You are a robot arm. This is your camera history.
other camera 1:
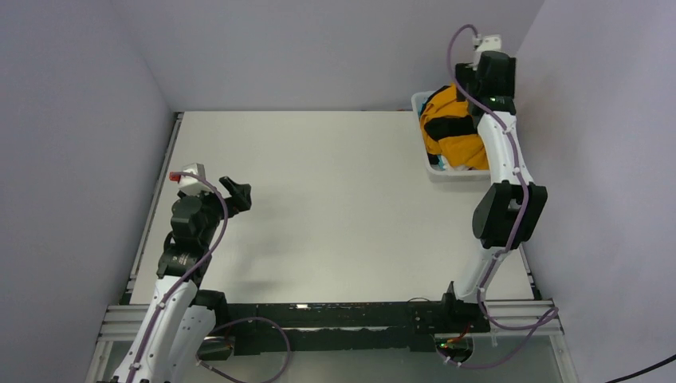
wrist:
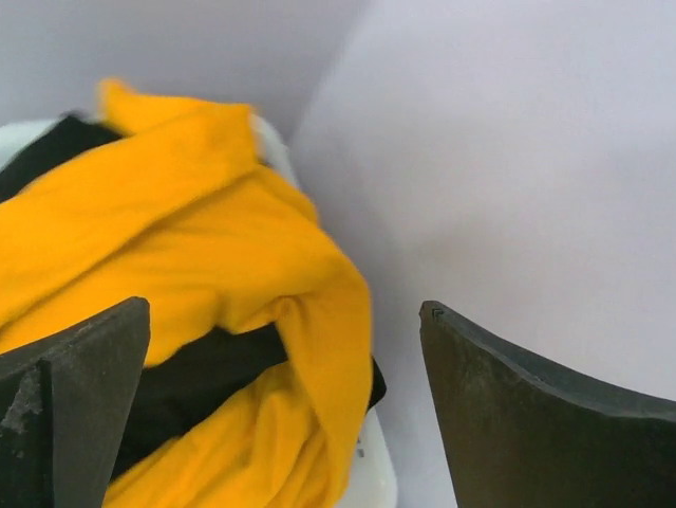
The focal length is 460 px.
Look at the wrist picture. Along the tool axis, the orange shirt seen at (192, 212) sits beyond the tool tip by 10.2cm.
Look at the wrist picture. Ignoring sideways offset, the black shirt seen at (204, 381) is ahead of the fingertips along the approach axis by 3.5cm.
